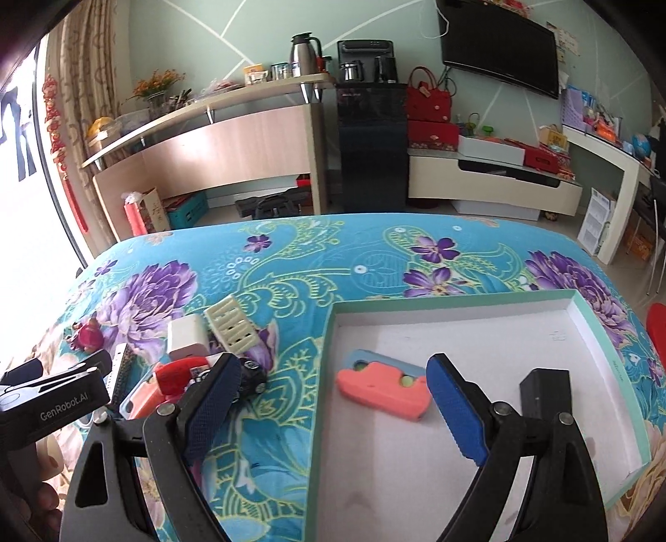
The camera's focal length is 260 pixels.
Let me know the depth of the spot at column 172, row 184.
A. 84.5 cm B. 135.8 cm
B
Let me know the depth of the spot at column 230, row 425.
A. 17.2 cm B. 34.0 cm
A
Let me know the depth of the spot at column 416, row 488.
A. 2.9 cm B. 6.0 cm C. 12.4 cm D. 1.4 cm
C
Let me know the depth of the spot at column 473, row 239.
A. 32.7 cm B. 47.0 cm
A
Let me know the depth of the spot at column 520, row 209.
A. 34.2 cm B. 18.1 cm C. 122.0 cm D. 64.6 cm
C
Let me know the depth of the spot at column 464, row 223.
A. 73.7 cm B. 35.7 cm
B
